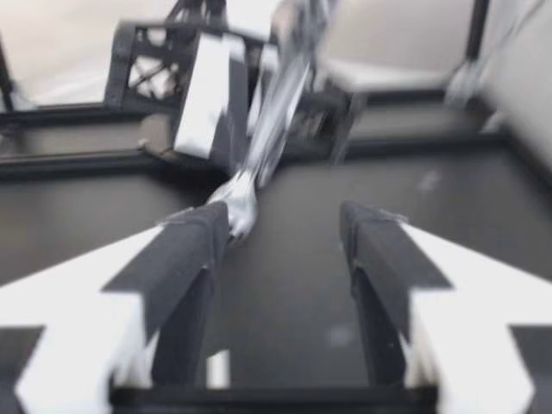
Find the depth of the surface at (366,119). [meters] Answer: 0.914 meters
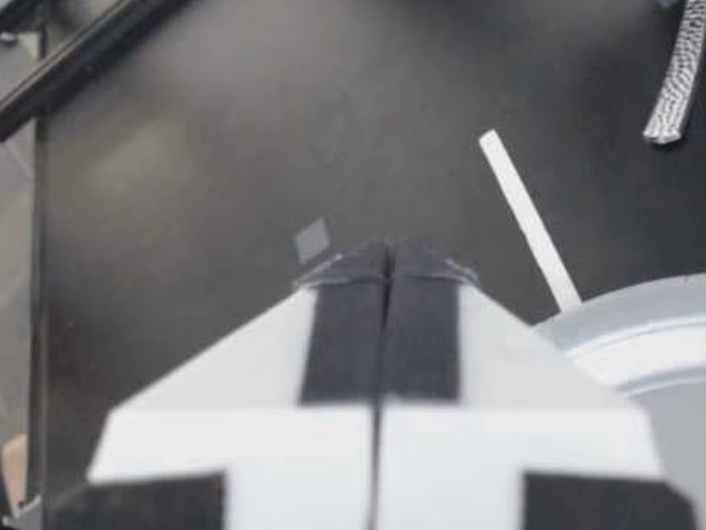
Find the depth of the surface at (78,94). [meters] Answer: 0.786 meters
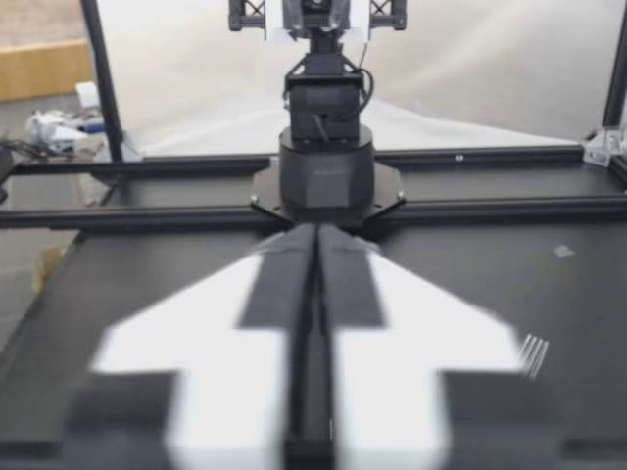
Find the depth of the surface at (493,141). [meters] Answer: 1.108 meters
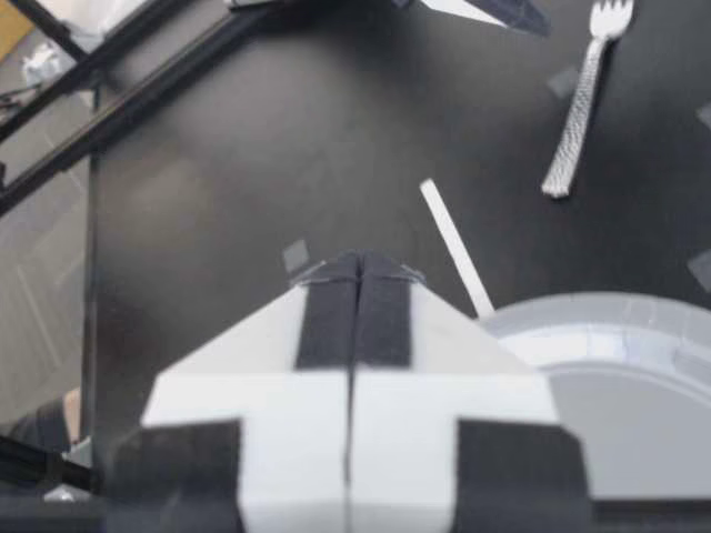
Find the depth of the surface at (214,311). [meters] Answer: 0.523 meters
